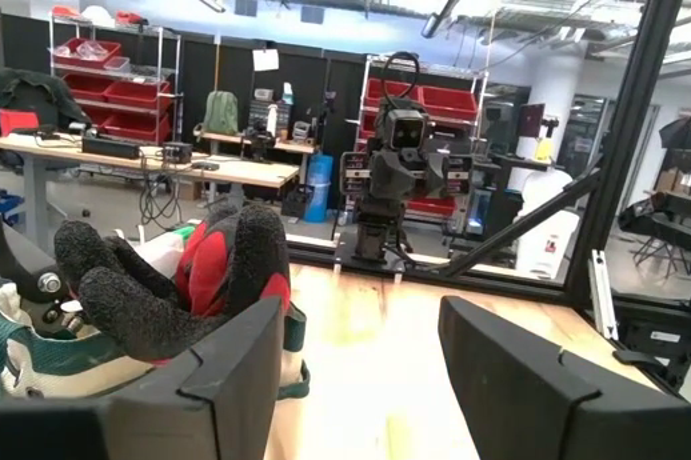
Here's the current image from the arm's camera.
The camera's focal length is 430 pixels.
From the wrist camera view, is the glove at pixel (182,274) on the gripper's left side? Yes.
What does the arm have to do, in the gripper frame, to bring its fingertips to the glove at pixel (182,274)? Left by 10.2 cm, down by 5.6 cm, forward by 15.5 cm.
